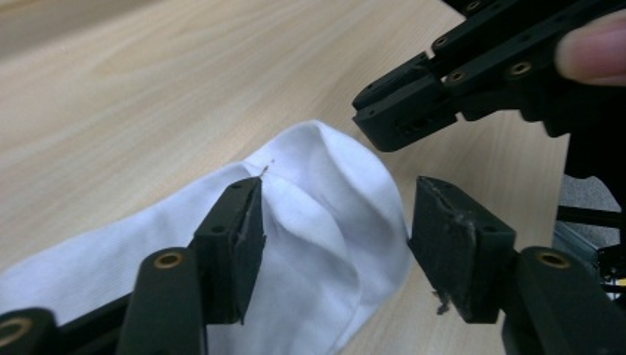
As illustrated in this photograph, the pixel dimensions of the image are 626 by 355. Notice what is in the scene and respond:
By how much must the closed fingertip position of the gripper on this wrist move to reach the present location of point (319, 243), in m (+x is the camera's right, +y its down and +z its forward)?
(-0.007, 0.017, 0.008)

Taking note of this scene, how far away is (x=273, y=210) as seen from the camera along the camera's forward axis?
0.374 ft

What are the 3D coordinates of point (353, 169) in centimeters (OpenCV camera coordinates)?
(1.2, -0.3, 9.7)

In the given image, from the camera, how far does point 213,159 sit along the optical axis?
15.6 cm

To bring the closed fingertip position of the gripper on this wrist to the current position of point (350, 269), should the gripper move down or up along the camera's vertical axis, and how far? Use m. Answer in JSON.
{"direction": "down", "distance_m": 0.029}

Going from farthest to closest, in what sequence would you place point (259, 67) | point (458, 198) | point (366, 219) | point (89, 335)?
point (259, 67) > point (366, 219) > point (458, 198) > point (89, 335)

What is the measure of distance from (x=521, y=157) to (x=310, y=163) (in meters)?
0.187

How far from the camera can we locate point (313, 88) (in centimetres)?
19.9

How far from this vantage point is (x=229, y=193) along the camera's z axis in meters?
0.092

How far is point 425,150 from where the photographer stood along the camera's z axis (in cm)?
20.5

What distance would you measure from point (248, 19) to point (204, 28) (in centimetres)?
3.1

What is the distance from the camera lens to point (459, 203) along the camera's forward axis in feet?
0.268

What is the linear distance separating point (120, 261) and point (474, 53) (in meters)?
0.154

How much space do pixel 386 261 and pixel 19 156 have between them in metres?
0.154

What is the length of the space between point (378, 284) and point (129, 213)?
10.8 centimetres

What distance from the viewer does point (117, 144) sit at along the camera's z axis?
0.145 meters

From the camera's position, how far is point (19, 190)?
0.408ft

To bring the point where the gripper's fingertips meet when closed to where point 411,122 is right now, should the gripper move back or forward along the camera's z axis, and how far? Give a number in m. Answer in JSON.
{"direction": "forward", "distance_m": 0.026}

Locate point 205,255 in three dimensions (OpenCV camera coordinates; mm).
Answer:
(-23, 17, 70)

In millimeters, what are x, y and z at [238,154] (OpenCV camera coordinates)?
(-38, -12, 162)

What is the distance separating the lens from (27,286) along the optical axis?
8.9 centimetres

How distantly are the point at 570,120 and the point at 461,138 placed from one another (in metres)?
0.105

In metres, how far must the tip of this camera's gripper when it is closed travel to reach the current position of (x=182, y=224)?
0.058

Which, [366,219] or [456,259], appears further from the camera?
[366,219]

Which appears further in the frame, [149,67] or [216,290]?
[149,67]

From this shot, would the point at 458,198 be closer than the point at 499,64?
Yes

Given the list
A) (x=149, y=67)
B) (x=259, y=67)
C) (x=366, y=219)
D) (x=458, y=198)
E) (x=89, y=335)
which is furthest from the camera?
(x=259, y=67)
